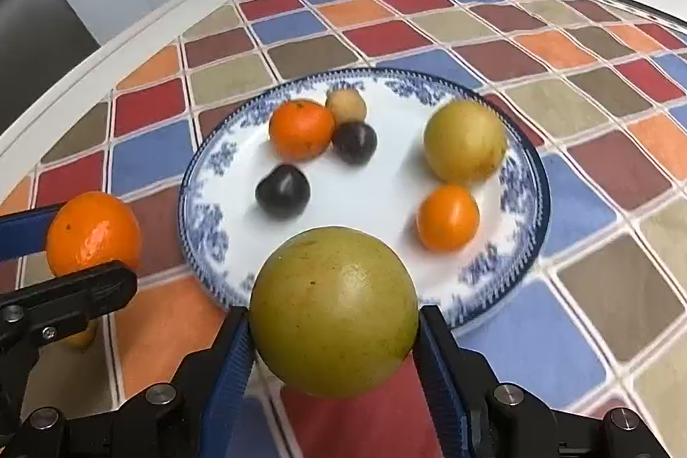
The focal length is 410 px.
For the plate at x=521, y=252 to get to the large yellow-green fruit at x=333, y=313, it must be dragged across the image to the left.
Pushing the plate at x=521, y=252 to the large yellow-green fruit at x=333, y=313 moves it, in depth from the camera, closer
